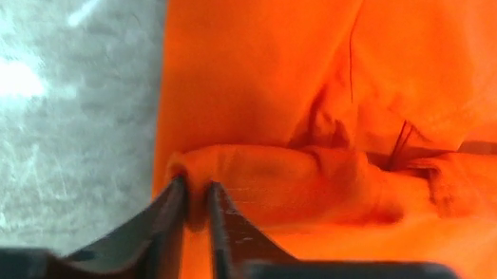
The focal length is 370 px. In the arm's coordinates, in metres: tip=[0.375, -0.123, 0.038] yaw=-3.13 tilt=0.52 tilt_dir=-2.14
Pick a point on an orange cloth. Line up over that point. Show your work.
Orange cloth: pixel (340, 47)
Going straight down, the gripper lands at: (196, 188)
Gap right in the picture ≈ 0.066 m
Gap up in the picture ≈ 0.050 m
Picture right, in the arm's axes = (cos(yaw), sin(yaw)) = (cos(-3.13), sin(-3.13)) = (-1.000, -0.012)
Picture up, in the arm's axes = (-sin(yaw), cos(yaw)) = (0.012, -1.000)
Move = gap right × picture right + gap up × picture up = 0.066 × (-1.000, -0.012) + 0.050 × (0.012, -1.000) = (-0.065, -0.051) m
Target = tip + move = (0.375, -0.123) + (-0.065, -0.051) = (0.310, -0.174) m
Length of the move = √((-0.065)² + (-0.051)²) = 0.083 m
Lined up to begin with (within 0.02 m)? 0.083 ≥ 0.02, so no
